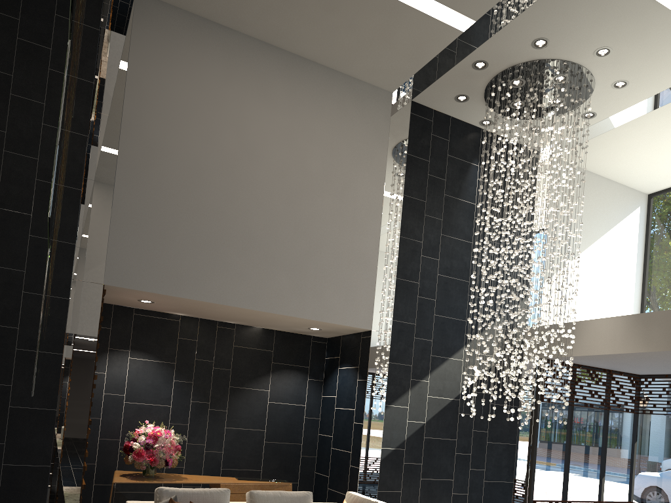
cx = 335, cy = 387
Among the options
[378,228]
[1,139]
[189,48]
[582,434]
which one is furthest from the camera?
[582,434]

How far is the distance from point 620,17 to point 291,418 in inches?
236

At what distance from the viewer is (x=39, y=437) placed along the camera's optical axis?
5540 millimetres

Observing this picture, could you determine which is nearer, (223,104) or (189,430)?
(223,104)

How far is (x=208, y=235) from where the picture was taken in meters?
6.30

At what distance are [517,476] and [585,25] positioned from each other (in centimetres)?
567

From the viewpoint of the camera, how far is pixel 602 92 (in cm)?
697

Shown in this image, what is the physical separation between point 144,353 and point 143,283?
1.47 metres

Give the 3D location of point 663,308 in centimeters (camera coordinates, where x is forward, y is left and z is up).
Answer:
(931, -540, 130)

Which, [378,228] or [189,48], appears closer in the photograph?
[189,48]

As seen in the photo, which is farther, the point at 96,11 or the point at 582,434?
the point at 582,434

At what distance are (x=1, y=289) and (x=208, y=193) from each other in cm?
233

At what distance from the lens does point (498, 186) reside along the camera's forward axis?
821 cm

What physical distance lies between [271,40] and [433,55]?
189cm

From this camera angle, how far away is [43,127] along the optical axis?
5.56 meters

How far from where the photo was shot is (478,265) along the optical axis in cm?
682

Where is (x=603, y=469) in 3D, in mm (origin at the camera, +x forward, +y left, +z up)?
(9135, -4328, -1328)

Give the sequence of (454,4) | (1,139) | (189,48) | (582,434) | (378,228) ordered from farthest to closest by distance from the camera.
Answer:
(582,434) > (378,228) > (189,48) > (454,4) > (1,139)

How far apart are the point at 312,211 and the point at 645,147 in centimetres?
512

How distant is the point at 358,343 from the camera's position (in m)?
7.53

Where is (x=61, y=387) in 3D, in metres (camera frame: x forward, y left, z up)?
(5.63, 2.73, 0.00)

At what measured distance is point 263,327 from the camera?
794 centimetres

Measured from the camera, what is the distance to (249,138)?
6.51 meters
